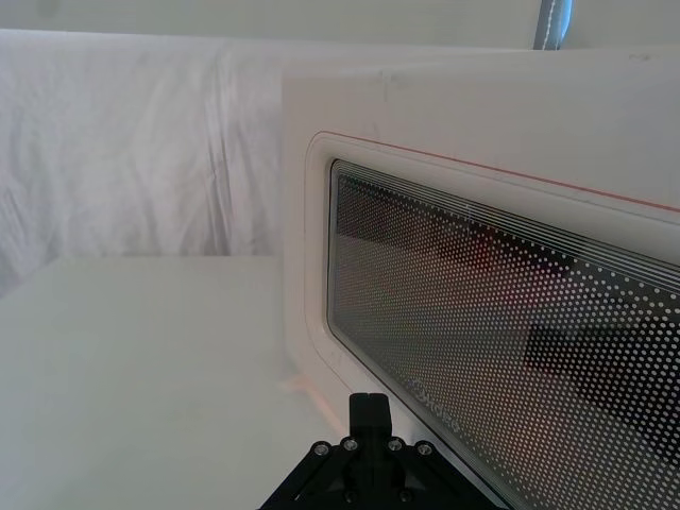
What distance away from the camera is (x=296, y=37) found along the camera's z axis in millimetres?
756

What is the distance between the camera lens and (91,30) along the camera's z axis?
679mm

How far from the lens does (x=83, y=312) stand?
462 millimetres

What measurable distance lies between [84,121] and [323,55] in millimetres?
354

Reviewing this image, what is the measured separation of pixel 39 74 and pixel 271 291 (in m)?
0.441

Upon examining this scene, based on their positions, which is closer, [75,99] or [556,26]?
[75,99]

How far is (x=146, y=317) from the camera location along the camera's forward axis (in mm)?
457

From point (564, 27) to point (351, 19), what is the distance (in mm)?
412

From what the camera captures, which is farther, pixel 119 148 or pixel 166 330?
pixel 119 148

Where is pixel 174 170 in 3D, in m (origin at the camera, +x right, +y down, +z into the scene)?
(-0.255, -0.129, 0.637)

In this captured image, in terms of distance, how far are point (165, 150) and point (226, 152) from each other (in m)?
0.090

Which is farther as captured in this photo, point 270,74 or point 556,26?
point 556,26

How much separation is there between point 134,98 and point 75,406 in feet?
1.436

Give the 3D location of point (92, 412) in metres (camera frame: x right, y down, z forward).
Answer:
(-0.197, 0.124, 0.328)

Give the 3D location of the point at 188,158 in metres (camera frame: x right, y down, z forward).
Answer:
(-0.232, -0.145, 0.632)

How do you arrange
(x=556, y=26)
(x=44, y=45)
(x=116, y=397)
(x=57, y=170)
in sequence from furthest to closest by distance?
(x=556, y=26), (x=57, y=170), (x=44, y=45), (x=116, y=397)

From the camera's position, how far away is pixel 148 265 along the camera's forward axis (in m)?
0.584

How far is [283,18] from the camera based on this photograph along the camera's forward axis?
743mm

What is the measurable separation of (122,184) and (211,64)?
0.738 feet

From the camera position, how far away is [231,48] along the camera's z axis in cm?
58.5

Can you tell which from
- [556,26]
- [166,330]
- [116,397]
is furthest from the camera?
[556,26]

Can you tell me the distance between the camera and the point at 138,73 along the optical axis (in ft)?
1.907

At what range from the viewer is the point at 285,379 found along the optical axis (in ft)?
1.215
